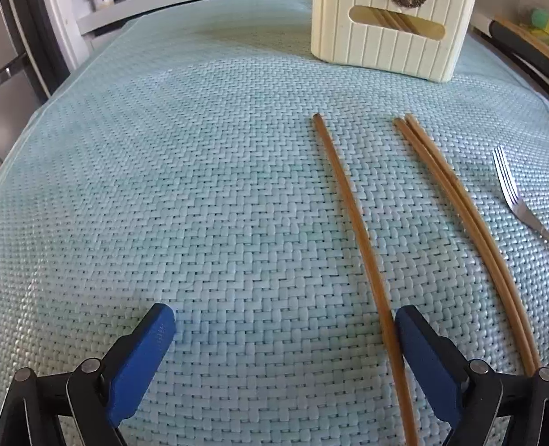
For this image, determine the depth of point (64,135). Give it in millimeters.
Maybe 203 millimeters.
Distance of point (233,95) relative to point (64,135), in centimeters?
Roughly 17.2 centimeters.
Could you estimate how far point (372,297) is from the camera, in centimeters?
Estimated at 11.3 centimeters.
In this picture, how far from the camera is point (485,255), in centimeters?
The depth is 11.6 centimeters.
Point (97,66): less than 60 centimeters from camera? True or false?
True
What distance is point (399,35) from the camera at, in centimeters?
19.5 centimeters.
